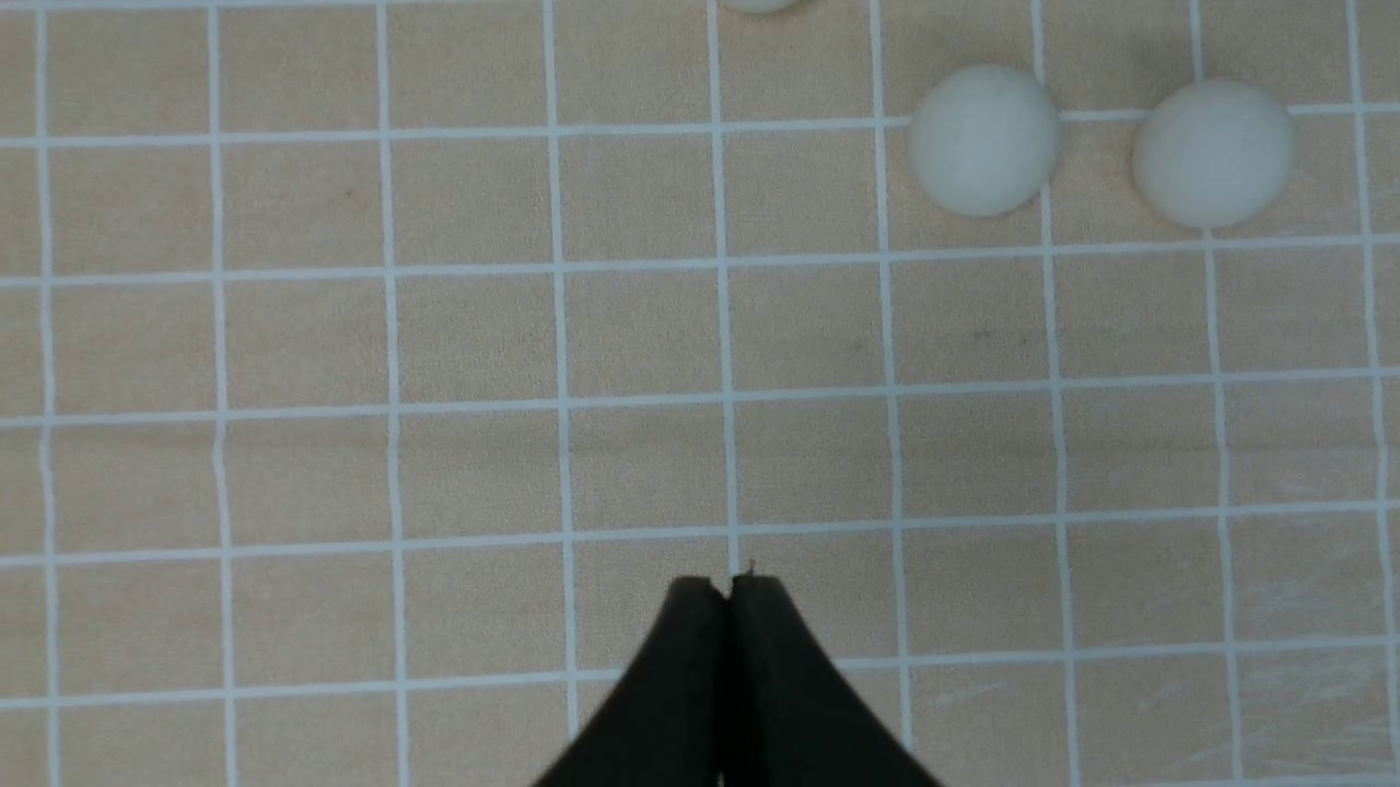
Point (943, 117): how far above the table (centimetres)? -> 3.1cm.
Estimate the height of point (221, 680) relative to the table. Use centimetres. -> 0.0cm.
